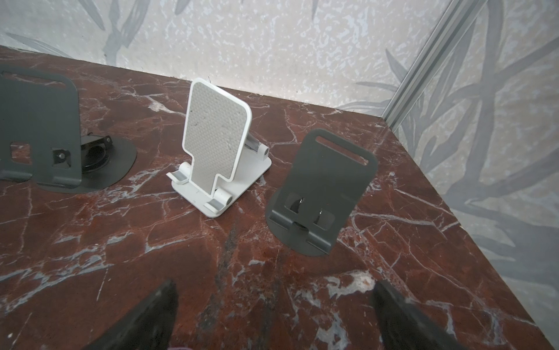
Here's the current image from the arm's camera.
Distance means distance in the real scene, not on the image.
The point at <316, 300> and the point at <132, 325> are 141 millimeters apart.
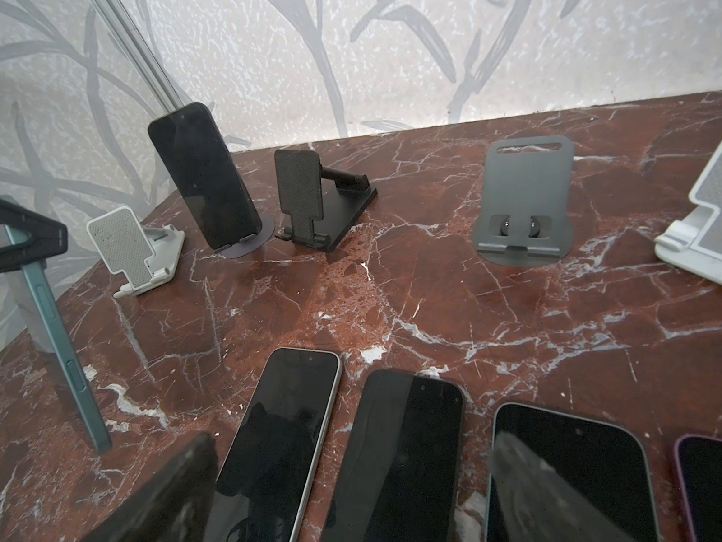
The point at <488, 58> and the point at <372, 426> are 468 millimeters apart.
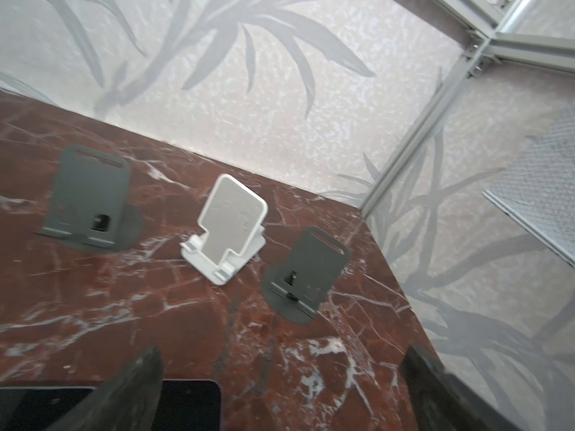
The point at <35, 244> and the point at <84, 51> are 334 millimeters apart.
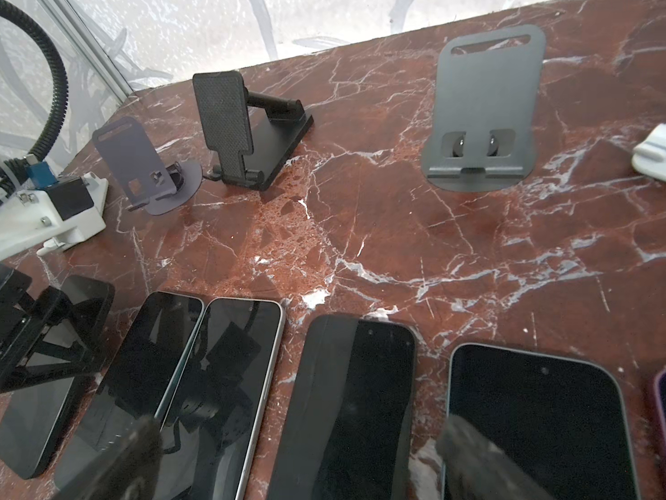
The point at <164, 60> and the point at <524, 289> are 702 millimeters apart.
